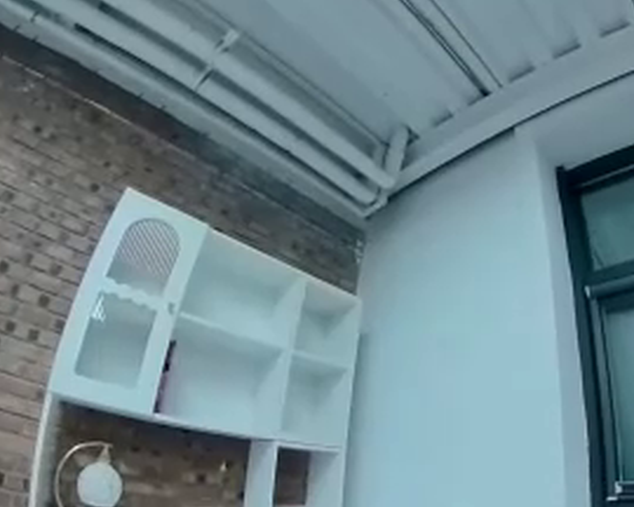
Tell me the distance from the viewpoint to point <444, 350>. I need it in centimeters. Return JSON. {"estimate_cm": 128}
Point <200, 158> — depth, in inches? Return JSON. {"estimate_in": 73}
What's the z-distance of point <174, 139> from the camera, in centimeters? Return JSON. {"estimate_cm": 182}
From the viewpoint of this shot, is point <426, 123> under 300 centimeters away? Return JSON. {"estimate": true}
